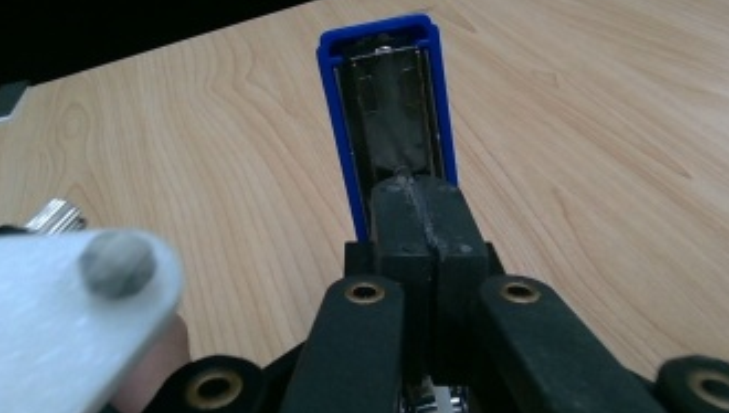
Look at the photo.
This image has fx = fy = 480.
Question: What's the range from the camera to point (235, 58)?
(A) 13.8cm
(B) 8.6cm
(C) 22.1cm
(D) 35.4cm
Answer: D

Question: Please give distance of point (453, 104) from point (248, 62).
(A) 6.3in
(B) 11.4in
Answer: A

